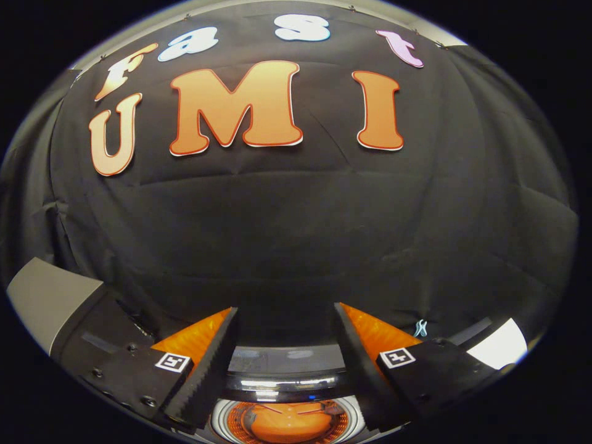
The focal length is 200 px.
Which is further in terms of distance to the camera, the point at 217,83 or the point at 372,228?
the point at 372,228

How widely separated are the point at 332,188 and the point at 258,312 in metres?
0.609

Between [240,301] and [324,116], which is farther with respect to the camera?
[240,301]

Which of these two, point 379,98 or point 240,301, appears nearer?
point 379,98

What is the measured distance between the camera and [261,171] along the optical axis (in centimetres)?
51.7

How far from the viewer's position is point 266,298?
2.242ft

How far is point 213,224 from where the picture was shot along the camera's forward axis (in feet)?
1.846

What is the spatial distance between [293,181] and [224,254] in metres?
0.340

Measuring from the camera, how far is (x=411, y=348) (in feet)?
0.207

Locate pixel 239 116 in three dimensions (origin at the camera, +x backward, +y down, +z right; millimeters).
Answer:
(-445, -327, -147)

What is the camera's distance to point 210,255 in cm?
60.0

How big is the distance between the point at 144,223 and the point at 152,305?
516 mm

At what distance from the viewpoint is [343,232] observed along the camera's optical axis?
61.1cm

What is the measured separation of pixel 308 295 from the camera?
0.694 metres

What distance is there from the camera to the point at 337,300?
0.725 m

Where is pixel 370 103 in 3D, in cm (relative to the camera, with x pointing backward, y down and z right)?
(-45.8, -40.3, 22.7)

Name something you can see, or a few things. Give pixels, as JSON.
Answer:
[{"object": "orange mass", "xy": [287, 427]}]

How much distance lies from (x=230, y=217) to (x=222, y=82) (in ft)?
1.550
